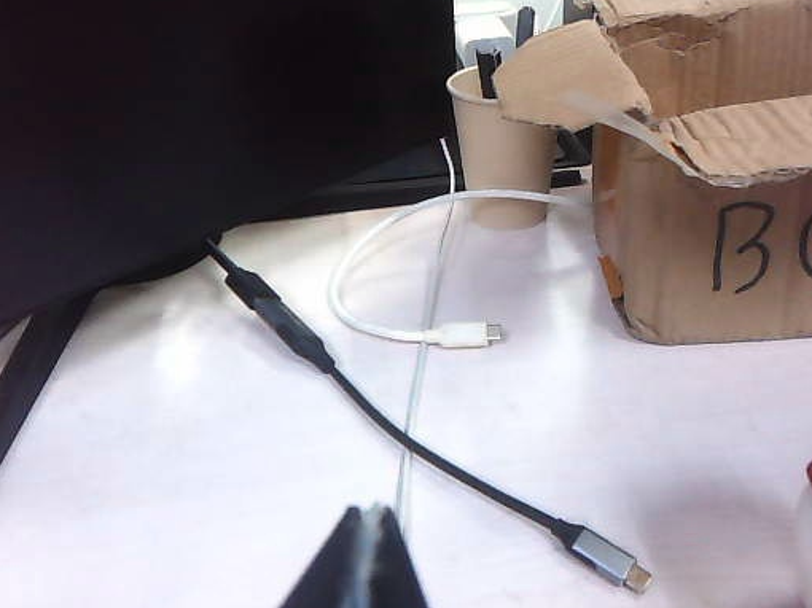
- how far is the paper cup seen at (505,153) away from the gripper tips
Measure in m.
- 0.369 meters.
- I need to center on the box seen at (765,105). Shift left or right?
- Right.
- Is the gripper going to be short of the box even after moving 0.4 meters in the direction it points?
- No.
